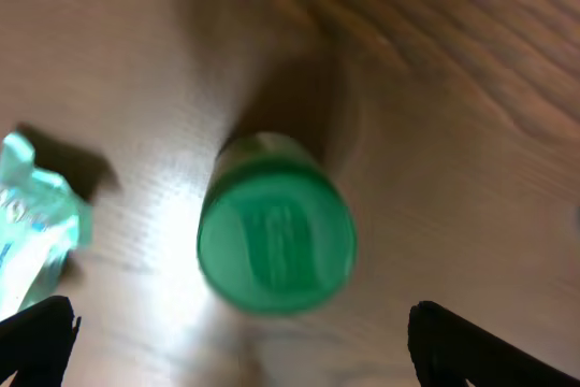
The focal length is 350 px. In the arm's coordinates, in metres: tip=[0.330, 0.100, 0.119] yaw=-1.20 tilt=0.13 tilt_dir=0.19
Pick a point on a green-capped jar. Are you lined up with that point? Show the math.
Green-capped jar: at (277, 239)
Going straight down, the gripper lands at: (236, 239)
Error right in the image: about 0.016 m
Error up in the image: about 0.000 m
Image right, in the arm's axes = (cos(yaw), sin(yaw)) = (cos(-1.20), sin(-1.20)) = (0.362, -0.932)
Image up, in the arm's axes = (-sin(yaw), cos(yaw)) = (0.932, 0.362)
Move = error right * image right + error up * image up = 0.016 * (0.362, -0.932) + 0.000 * (0.932, 0.362) = (0.006, -0.015) m
New position = tip + move = (0.330, 0.100) + (0.006, -0.015) = (0.336, 0.085) m
Distance to move = sqrt(0.006^2 + (-0.015)^2) = 0.016 m
Lined up (within 0.02 m)? 0.016 < 0.02, so yes
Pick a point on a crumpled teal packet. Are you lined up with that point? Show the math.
Crumpled teal packet: at (17, 232)
Going straight down, the gripper lands at: (236, 239)
Error right in the image: about -0.118 m
Error up in the image: about -0.019 m
Image right, in the arm's axes = (cos(yaw), sin(yaw)) = (cos(-1.20), sin(-1.20)) = (0.362, -0.932)
Image up, in the arm's axes = (-sin(yaw), cos(yaw)) = (0.932, 0.362)
Move = error right * image right + error up * image up = -0.118 * (0.362, -0.932) + (-0.019) * (0.932, 0.362) = (-0.060, 0.103) m
New position = tip + move = (0.330, 0.100) + (-0.060, 0.103) = (0.270, 0.203) m
Distance to move = sqrt((-0.060)^2 + 0.103^2) = 0.119 m
Lined up (within 0.02 m)? 0.119 >= 0.02, so no
